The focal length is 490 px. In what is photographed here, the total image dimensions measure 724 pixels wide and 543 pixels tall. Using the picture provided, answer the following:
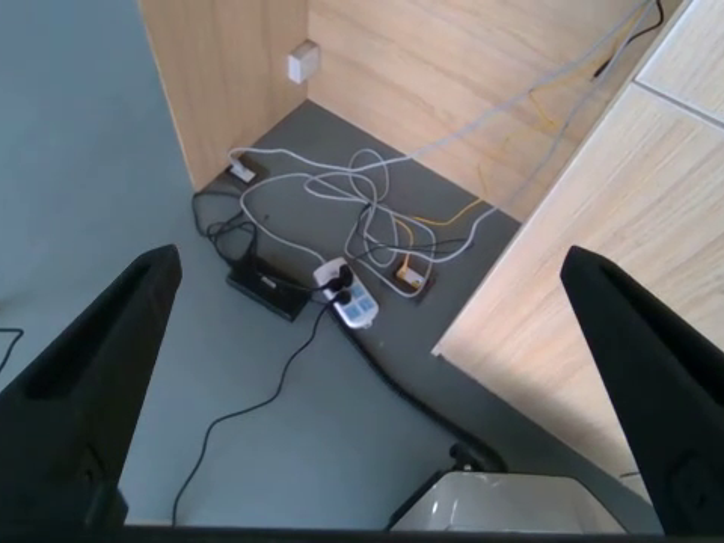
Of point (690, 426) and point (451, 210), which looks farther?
point (451, 210)

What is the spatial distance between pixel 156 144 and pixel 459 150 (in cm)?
70.6

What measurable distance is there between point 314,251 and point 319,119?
0.37 metres

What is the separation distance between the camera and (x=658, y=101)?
43.8 centimetres

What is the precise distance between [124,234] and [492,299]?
773 mm

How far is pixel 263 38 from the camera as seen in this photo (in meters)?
1.01

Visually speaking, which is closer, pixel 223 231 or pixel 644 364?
pixel 644 364

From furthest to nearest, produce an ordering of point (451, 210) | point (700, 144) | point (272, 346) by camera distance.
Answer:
point (451, 210) → point (272, 346) → point (700, 144)

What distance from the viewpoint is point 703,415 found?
8.2 centimetres

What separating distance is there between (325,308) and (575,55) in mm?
635

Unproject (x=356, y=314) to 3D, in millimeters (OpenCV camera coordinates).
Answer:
(-12, 87, 1009)

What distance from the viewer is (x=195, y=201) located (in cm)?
109.8

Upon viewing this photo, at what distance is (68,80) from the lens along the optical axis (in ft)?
4.07

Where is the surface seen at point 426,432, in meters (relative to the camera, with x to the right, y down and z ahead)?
(0.119, 0.302, 0.939)

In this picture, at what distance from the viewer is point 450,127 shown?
108.8cm

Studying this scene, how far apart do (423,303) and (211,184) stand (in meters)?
0.54

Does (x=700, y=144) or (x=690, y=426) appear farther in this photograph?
(x=700, y=144)

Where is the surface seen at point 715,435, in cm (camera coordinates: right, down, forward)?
(5.5, 2.5, 8.0)

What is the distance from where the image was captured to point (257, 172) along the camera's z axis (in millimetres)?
1143

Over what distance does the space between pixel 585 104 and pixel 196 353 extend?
2.756ft

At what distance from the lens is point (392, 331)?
102.1 centimetres

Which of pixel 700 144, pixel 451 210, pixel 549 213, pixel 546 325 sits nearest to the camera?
pixel 700 144

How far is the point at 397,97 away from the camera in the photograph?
1.11m
